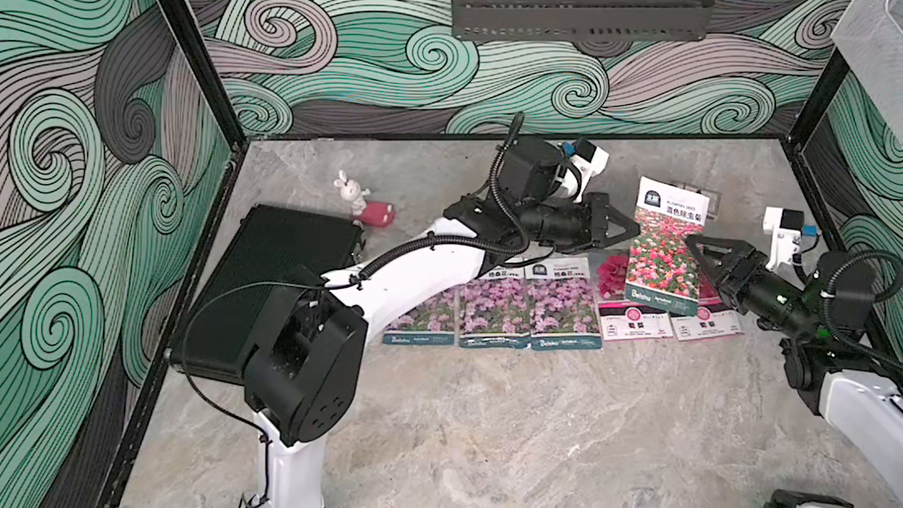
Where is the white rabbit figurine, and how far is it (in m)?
(351, 189), 1.047 m
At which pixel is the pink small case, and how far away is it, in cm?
(375, 213), 110.2 cm
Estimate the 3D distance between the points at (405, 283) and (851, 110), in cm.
96.1
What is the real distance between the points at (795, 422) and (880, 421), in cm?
36.9
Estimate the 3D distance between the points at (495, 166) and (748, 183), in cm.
69.1
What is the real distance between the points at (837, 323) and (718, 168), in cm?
57.9
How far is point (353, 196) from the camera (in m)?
1.052
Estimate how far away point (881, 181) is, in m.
1.024
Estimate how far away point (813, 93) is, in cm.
118.2
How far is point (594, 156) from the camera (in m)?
0.785
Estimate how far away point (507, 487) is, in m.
0.806
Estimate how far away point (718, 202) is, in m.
1.106
